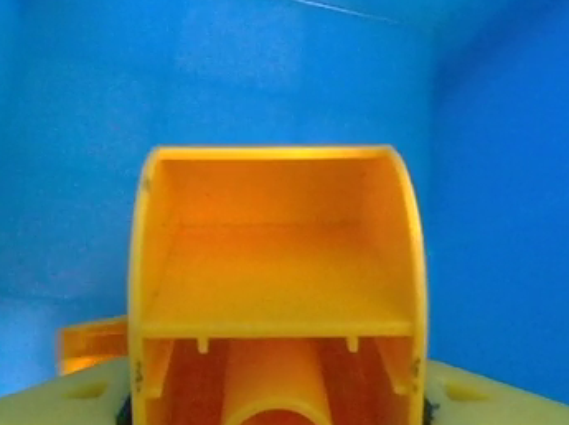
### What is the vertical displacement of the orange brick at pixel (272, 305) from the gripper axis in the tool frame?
2.4 cm up

